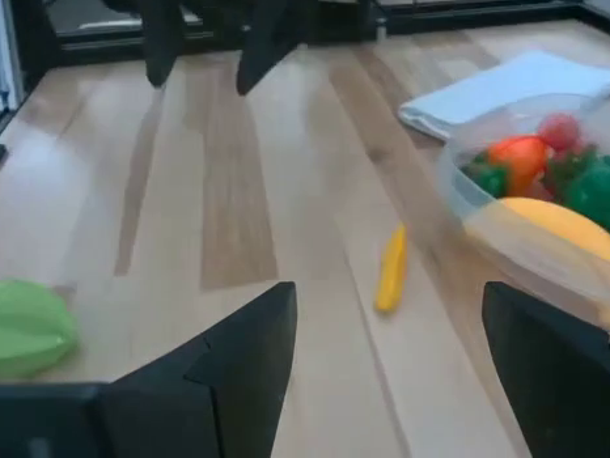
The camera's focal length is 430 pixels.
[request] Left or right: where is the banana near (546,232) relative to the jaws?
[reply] right
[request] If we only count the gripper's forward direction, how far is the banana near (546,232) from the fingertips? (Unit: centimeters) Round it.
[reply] 10
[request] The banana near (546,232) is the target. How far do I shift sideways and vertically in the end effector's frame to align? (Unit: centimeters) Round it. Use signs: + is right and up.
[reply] [9, -2]
